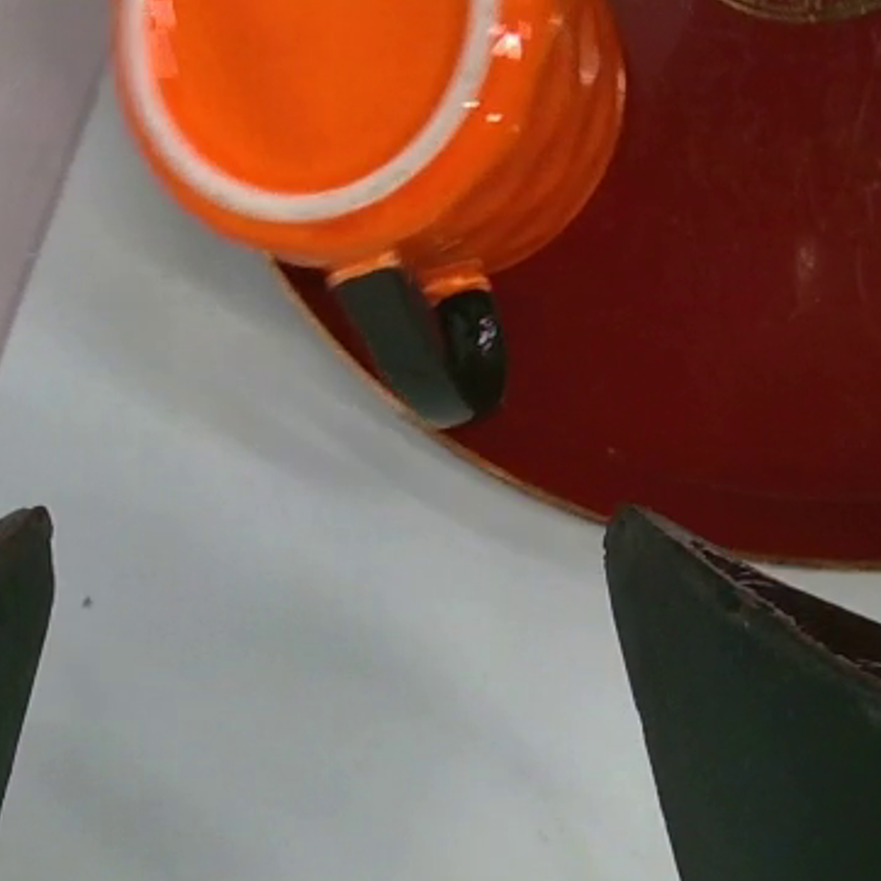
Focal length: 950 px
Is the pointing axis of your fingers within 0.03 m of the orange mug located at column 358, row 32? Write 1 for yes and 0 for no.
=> 0
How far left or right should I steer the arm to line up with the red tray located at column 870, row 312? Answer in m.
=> right: 0.118
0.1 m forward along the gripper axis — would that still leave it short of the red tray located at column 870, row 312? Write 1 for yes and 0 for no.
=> 0
